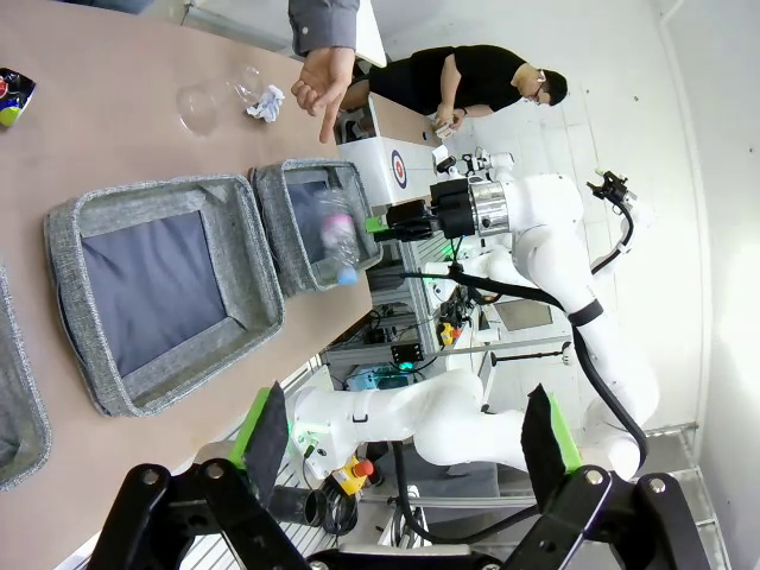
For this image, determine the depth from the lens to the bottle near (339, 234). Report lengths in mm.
Maybe 846 mm.
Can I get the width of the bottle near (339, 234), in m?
Roughly 0.067 m.
